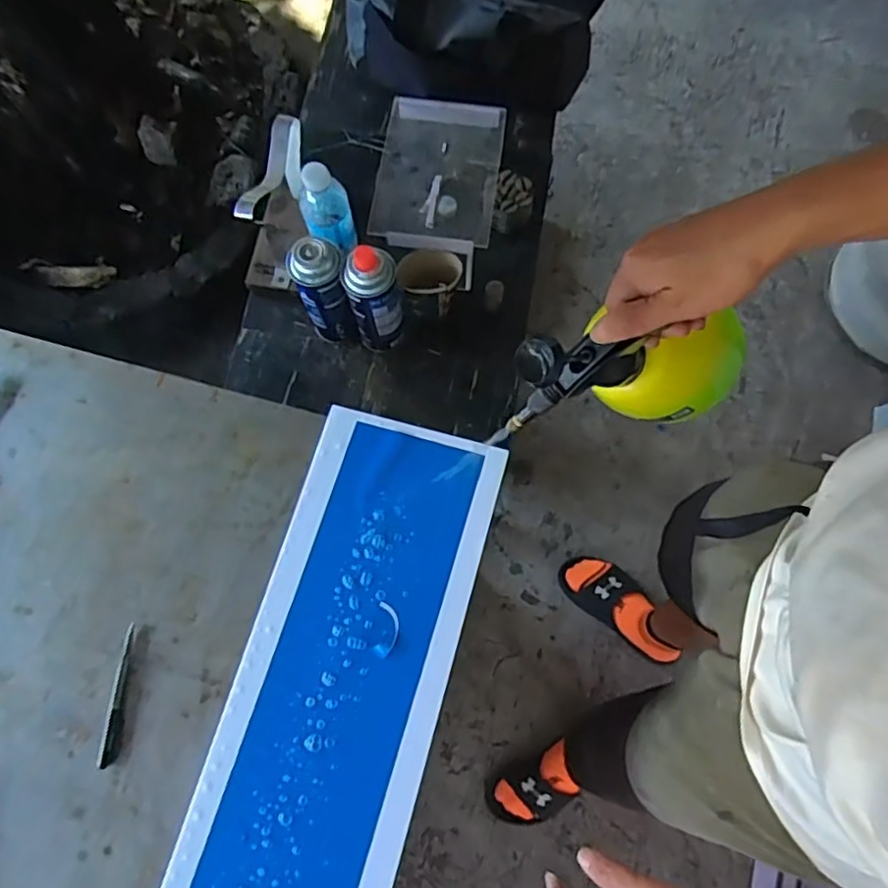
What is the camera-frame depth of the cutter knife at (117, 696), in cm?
62.1
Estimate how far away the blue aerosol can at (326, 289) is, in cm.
83.4
